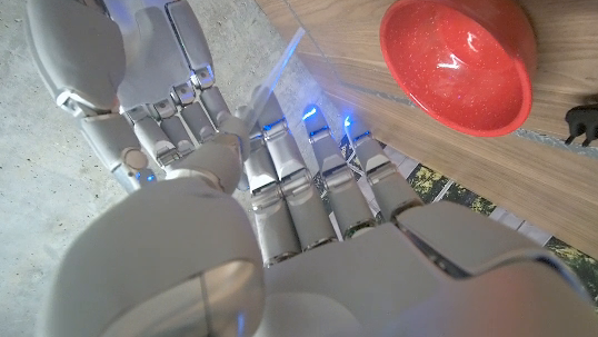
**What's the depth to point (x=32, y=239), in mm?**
767mm

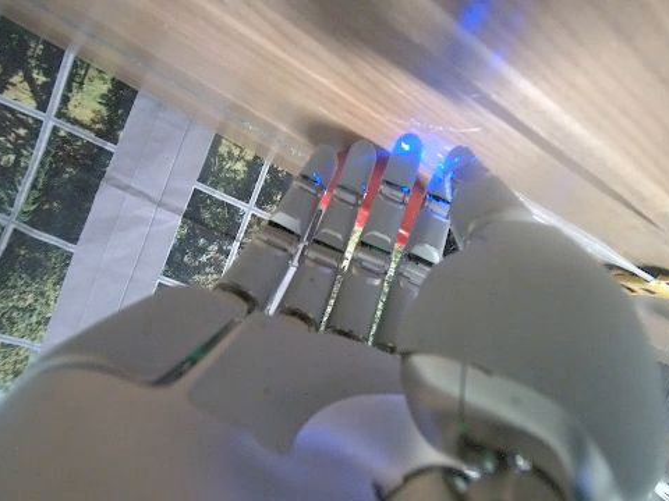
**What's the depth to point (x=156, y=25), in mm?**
283mm

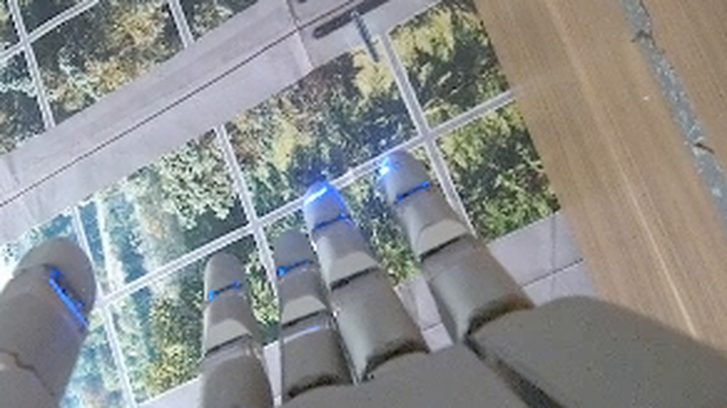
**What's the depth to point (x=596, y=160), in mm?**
430mm

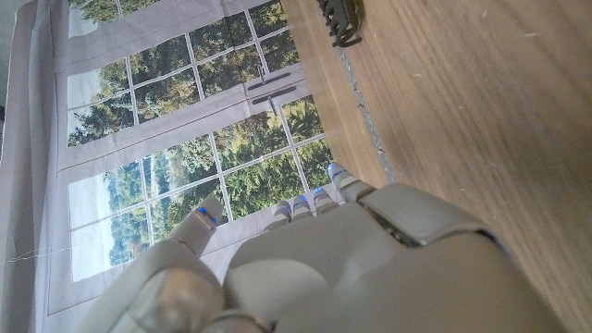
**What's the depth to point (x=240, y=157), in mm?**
534mm

